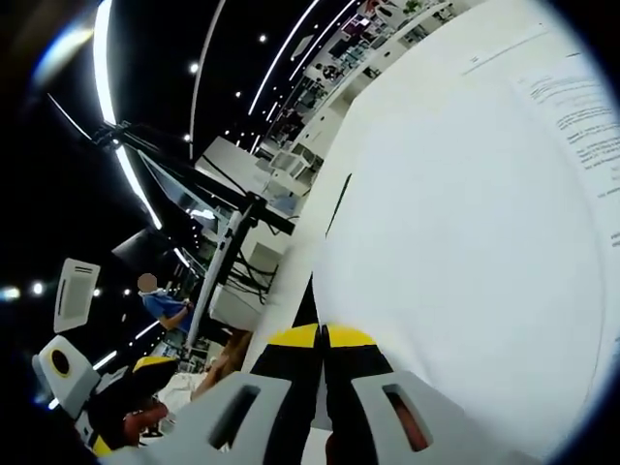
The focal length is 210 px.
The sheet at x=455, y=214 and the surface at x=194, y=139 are 473.7 centimetres apart.
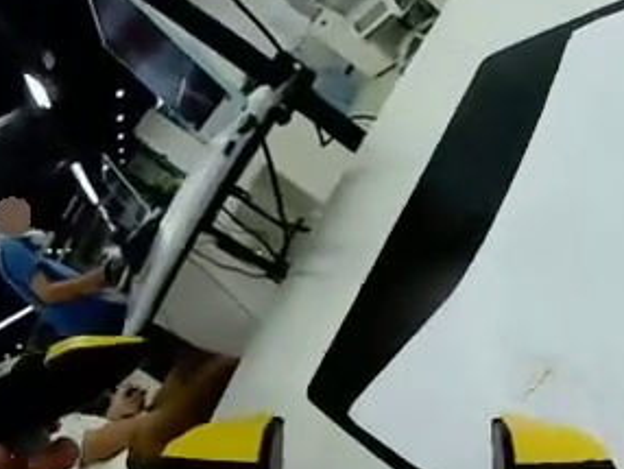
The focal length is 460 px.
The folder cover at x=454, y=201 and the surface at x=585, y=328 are 15.3 centimetres apart.
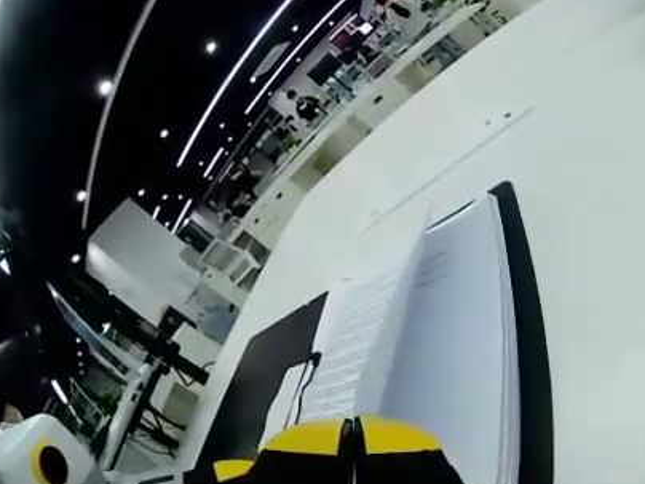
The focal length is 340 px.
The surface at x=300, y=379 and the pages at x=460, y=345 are 18.6 centimetres apart.
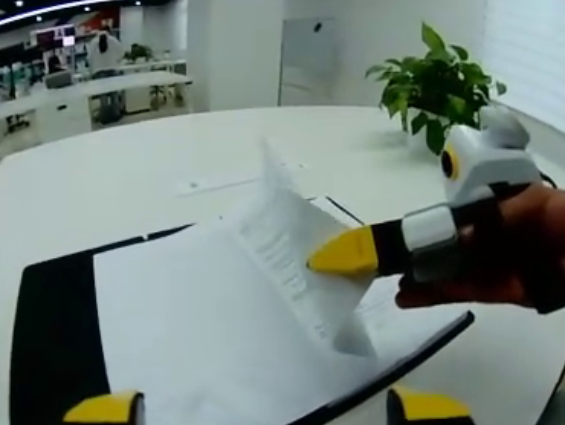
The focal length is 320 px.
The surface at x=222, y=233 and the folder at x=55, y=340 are 24.9 centimetres apart.
